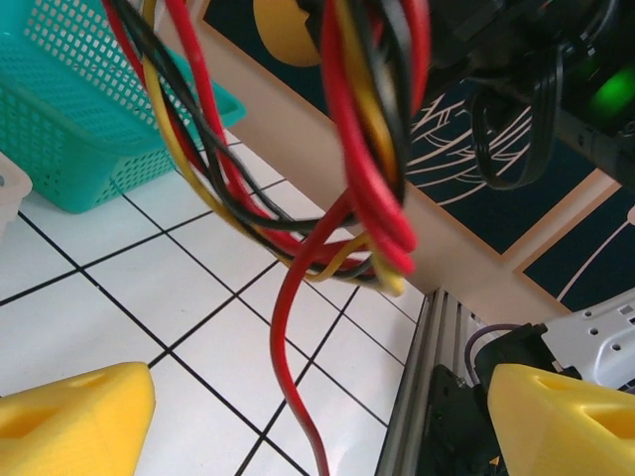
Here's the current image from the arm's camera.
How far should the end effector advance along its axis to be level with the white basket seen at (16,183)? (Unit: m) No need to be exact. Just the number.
0.17

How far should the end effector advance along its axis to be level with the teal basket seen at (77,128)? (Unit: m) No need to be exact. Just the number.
0.22

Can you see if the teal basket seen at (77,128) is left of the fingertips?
yes

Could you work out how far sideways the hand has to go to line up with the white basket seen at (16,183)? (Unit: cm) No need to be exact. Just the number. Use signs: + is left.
19

